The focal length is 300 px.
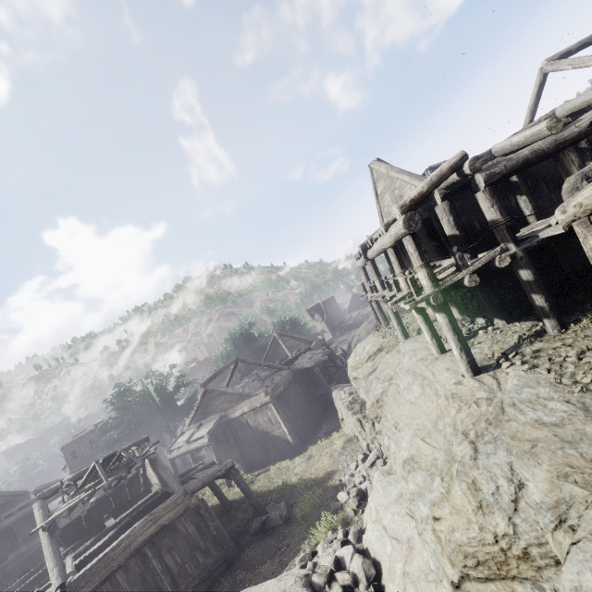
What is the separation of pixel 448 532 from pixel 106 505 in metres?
20.6

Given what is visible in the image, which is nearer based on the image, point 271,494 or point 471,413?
point 471,413

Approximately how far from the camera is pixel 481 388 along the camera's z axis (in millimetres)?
7504

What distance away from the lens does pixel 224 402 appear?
2338 centimetres

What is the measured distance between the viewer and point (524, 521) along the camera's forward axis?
4.45 metres

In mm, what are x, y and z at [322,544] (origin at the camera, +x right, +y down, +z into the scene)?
(949, 8941, 10656)

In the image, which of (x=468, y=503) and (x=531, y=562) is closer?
(x=531, y=562)

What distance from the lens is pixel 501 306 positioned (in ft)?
32.6

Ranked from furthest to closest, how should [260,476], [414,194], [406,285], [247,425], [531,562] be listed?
[247,425] > [260,476] > [406,285] > [414,194] > [531,562]

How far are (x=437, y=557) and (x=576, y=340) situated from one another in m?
5.83

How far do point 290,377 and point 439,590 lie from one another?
19.0 meters

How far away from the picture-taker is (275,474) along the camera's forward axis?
779 inches

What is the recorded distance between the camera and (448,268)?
34.6ft

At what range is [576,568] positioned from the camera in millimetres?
3230

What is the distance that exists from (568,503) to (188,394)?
5969cm

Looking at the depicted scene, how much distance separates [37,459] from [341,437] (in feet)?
250

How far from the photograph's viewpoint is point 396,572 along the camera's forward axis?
7988 mm

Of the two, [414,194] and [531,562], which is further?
[414,194]

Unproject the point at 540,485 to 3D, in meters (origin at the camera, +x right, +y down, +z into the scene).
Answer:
(3.79, 2.93, 4.58)

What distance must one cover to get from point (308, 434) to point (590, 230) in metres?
22.6

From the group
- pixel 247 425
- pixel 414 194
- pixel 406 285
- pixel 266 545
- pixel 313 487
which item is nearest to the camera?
pixel 414 194

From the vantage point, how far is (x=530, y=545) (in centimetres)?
426

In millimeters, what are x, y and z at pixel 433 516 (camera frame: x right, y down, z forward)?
(2563, 4117, 5523)
